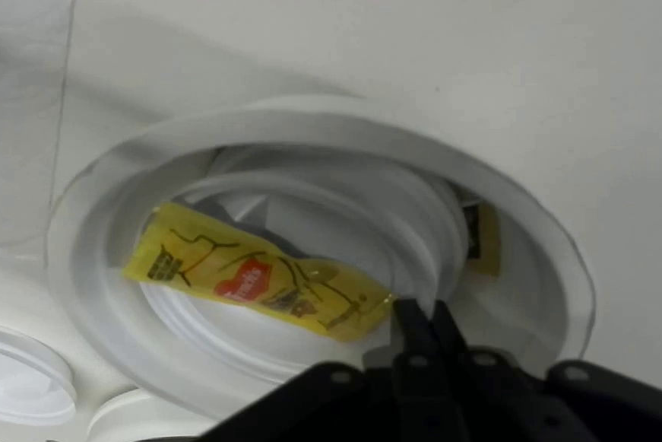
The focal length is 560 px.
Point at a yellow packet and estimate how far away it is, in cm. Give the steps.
Position in the image: (266, 273)
Opposite edges: (251, 309), (271, 242)
Size in pixels = √((271 − 251)² + (309 − 242)²) = 70 px
True size ≈ 2.3 cm
Depth = focal length × true size / size in pixels = 560 × 2.3 / 70 = 18.4 cm
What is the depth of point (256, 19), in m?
0.148
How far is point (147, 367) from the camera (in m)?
0.206
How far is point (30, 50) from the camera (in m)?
0.162
